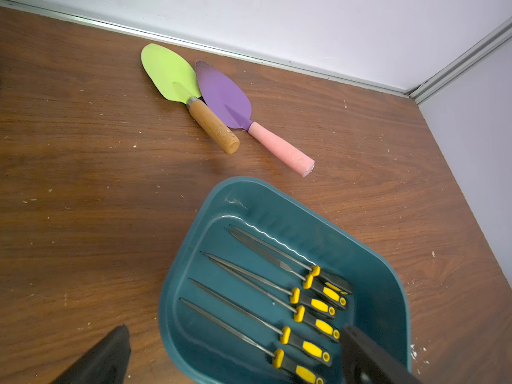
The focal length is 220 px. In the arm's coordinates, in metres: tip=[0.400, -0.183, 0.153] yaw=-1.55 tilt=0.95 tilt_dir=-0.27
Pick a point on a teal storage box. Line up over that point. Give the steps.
Teal storage box: at (383, 292)
Where the gripper would land: (180, 321)
Offset right in the image ≈ 0.223 m
Offset up in the image ≈ 0.026 m
Image right, in the arm's axes = (cos(yaw), sin(yaw)) = (cos(-1.55), sin(-1.55)) = (0.021, -1.000)
Image up, in the arm's axes = (-sin(yaw), cos(yaw)) = (1.000, 0.021)
Move = offset right * image right + offset up * image up = 0.223 * (0.021, -1.000) + 0.026 * (1.000, 0.021) = (0.031, -0.222) m
Target = tip + move = (0.400, -0.183) + (0.031, -0.222) = (0.431, -0.405) m
Length of the move = sqrt(0.031^2 + (-0.222)^2) = 0.224 m
Lined up before moving (within 0.02 m)? 0.224 >= 0.02, so no
